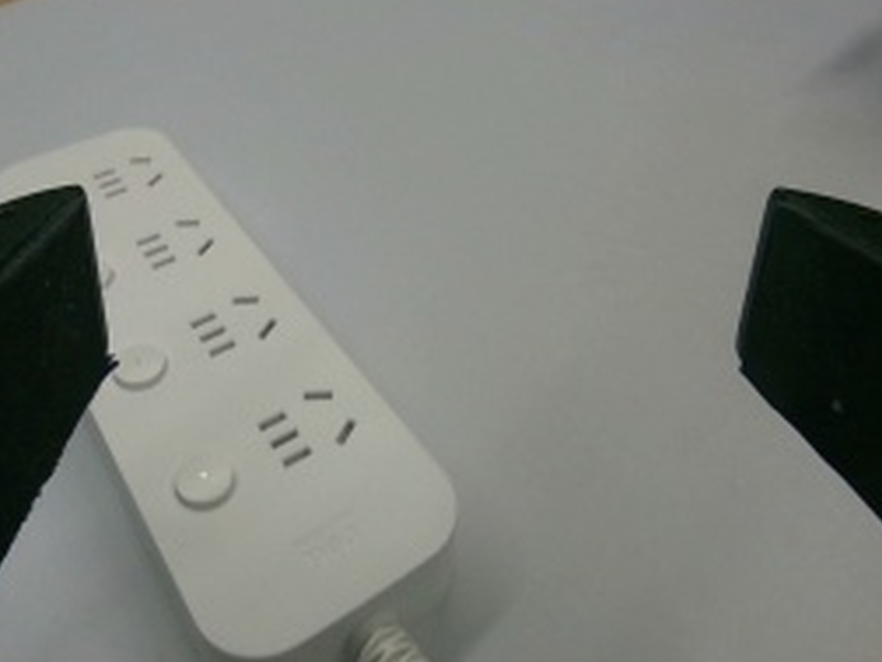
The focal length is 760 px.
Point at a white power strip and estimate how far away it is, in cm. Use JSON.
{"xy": [292, 495], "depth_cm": 18.4}
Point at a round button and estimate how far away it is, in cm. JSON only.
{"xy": [204, 478], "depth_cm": 18.6}
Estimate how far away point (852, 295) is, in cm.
7.9
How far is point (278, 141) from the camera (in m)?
0.353
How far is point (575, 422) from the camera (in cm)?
23.8
